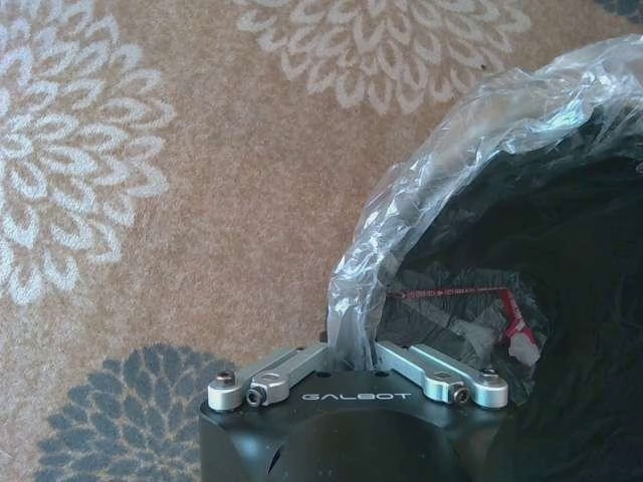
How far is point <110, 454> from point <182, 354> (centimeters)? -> about 12.9 centimeters
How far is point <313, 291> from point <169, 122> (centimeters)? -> about 29.2 centimeters
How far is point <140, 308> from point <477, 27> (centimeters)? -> about 61.5 centimeters
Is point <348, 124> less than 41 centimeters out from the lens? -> nope
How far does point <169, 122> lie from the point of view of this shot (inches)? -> about 20.3 inches
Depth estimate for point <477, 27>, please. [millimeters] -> about 589 millimeters
